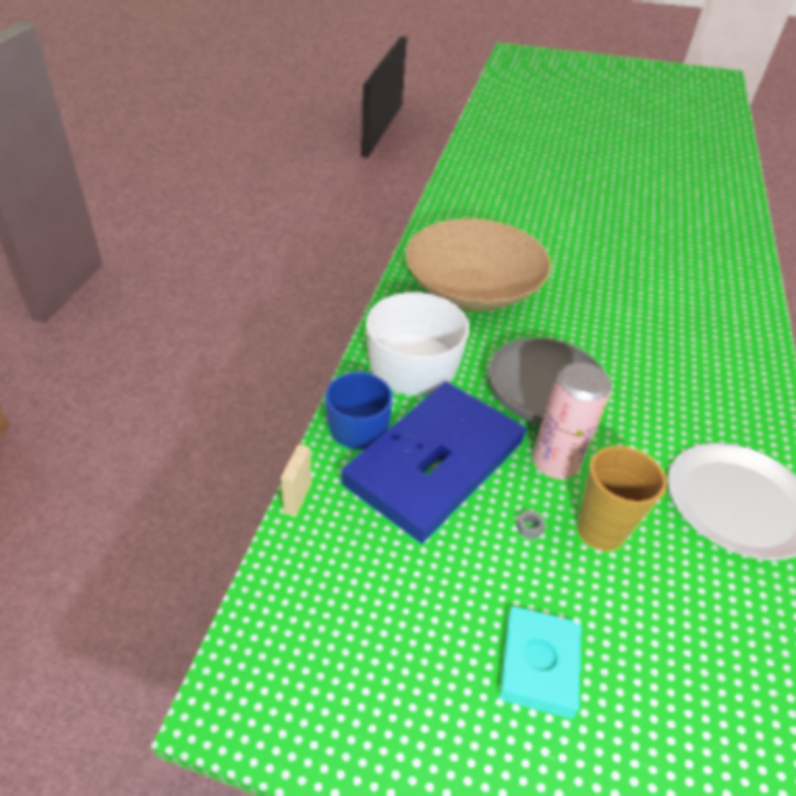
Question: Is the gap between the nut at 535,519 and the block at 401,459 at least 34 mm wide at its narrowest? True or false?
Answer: true

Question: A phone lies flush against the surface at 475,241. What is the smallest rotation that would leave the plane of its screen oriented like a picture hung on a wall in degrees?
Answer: 42°

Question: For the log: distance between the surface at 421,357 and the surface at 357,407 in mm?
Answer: 98 mm

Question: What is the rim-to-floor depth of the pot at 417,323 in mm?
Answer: 65 mm

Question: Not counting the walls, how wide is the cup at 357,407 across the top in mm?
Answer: 70 mm

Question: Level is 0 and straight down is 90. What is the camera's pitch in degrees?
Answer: 45°

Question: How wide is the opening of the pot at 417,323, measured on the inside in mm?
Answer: 121 mm

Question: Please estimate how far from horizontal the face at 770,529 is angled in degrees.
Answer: 0°

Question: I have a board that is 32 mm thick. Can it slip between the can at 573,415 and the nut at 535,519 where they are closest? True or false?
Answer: true

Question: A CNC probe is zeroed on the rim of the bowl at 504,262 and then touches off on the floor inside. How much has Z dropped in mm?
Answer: 54 mm

